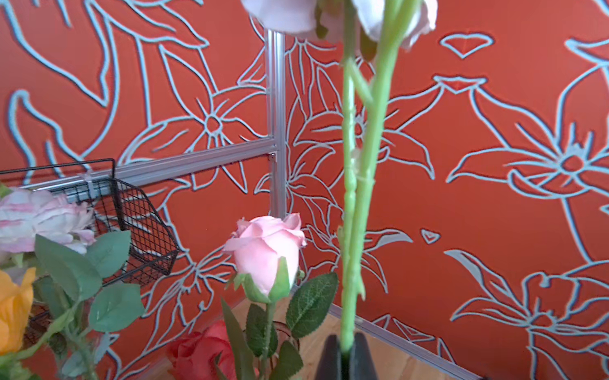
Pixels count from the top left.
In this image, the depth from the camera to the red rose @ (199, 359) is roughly 10 in.
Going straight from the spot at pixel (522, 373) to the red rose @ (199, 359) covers 27 in.
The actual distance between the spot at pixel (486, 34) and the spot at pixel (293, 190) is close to 23 in.
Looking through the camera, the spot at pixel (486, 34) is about 18 in away.
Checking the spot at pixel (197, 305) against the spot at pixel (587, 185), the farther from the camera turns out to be the spot at pixel (197, 305).
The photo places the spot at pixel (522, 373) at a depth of 21 in.
